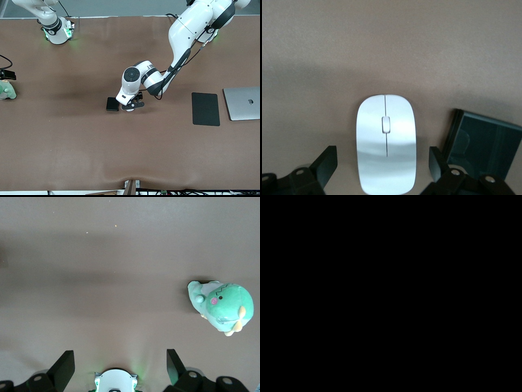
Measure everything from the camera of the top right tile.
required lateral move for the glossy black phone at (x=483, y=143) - Right.
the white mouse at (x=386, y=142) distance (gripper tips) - 2.4 cm.
